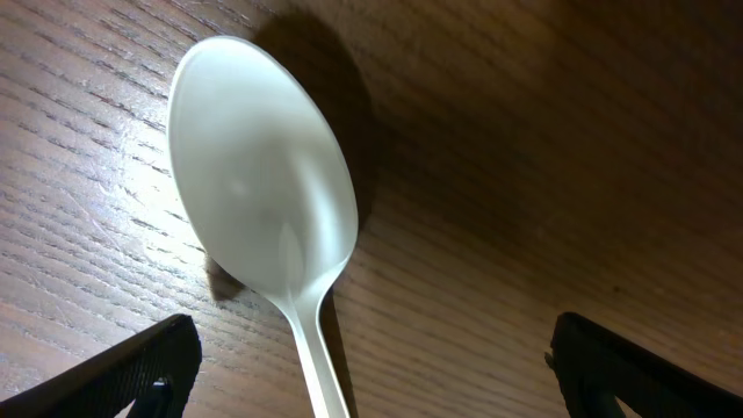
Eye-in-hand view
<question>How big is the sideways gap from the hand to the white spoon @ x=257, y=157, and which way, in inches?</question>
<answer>Laterally, the white spoon @ x=257, y=157 lies away from the gripper tips by 1.0 in left.</answer>
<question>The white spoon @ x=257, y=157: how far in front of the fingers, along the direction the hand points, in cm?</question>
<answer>Projected onto the approach axis, the distance from the fingertips to the white spoon @ x=257, y=157 comes to 1.1 cm.</answer>
